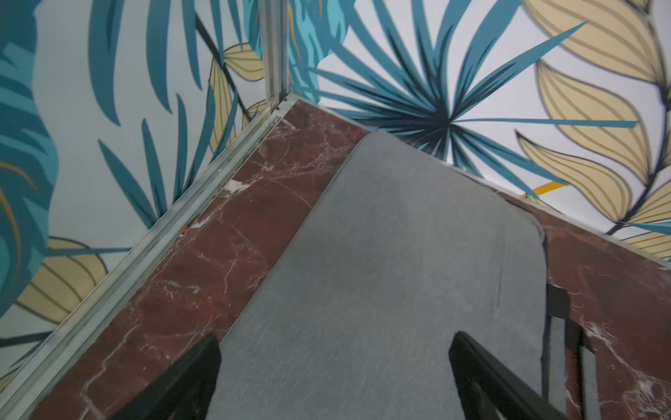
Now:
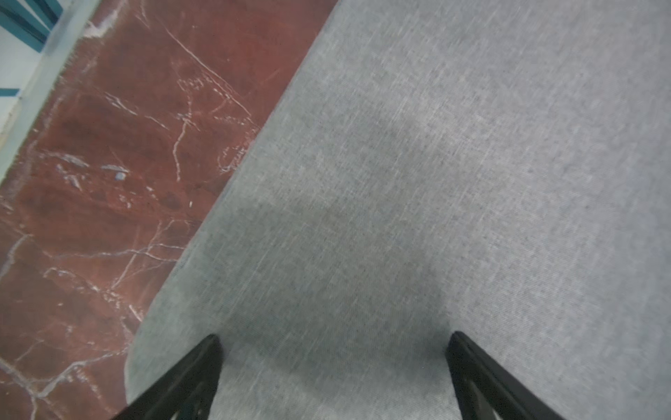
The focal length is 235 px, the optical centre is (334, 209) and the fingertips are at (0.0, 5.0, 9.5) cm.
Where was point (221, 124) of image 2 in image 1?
[250, 264]
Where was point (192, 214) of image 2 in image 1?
[229, 310]
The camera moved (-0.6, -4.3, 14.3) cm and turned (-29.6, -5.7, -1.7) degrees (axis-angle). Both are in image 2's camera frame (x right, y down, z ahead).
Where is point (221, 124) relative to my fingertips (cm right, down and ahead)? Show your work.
Match in image 1: (250, 264)
Lens distortion: small
With the camera's turn undone = (250, 264) rotated by (29.6, 5.7, 1.7) degrees = (275, 138)
Parallax in x = 275 - 221 = 54 px
Pixels from centre = 275 - 334 = -59 px
Depth = (focal length * move right - pixels from centre * move ahead) / parallax = (235 * (-0.6) - (-59) * 14.3) / 54 = (-141 - (-843.7)) / 54 = 702.7 / 54 = 13.0 cm
Right of the camera ≈ -6.3 cm
Down from the camera ≈ -4.4 cm
Offset = (right, down, depth) - fingertips = (-6.3, -4.4, 13.0) - (0.0, 5.0, 9.5) = (-6.3, -9.4, 3.5) cm
If I closed now, would that point be between the fingertips? no
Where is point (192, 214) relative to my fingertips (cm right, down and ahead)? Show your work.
Match in image 1: (229, 310)
Lens distortion: small
With the camera's turn undone = (229, 310) rotated by (29.6, 5.7, 1.7) degrees = (262, 179)
Parallax in x = 262 - 192 = 70 px
Pixels from centre = 262 - 334 = -72 px
Depth = (focal length * move right - pixels from centre * move ahead) / parallax = (235 * (-0.6) - (-72) * 14.3) / 70 = (-141 - (-1029.6)) / 70 = 888.6 / 70 = 12.7 cm
Right of the camera = (x - centre x) * depth / focal length = (192 - 334) * 12.7 / 235 = -7.7 cm
Down from the camera = (y - centre y) * depth / focal length = (214 - 209) * 12.7 / 235 = 0.3 cm
Offset = (right, down, depth) - fingertips = (-7.7, 0.3, 12.7) - (0.0, 5.0, 9.5) = (-7.7, -4.7, 3.2) cm
If I closed now, would that point be between the fingertips? no
